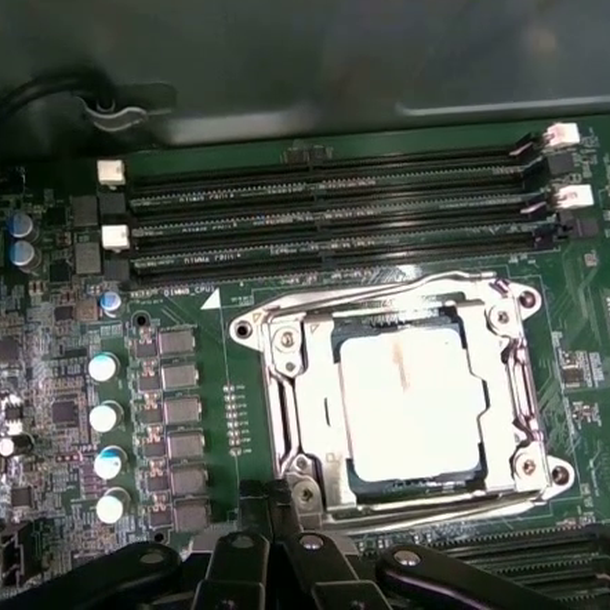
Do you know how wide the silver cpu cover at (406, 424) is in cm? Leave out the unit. 8.2
